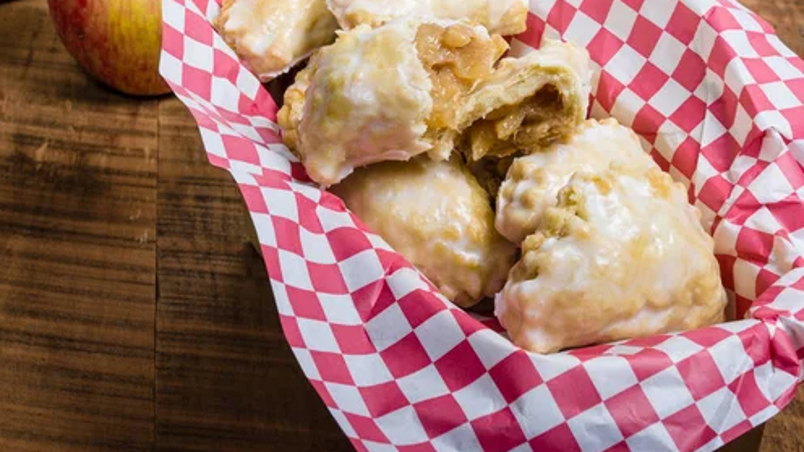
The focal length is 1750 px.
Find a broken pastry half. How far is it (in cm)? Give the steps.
Pixel: (386, 94)
Opposite edges: (286, 141), (503, 39)
Span in the image = sqrt((503 - 286)**2 + (141 - 39)**2) = 240 px
Real span ~ 7.6 cm
Depth = focal length * real span / span in the image = 1750 * 7.6 / 240 = 55.4 cm
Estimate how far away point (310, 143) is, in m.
0.564
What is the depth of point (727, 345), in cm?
51.2
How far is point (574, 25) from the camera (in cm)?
64.2
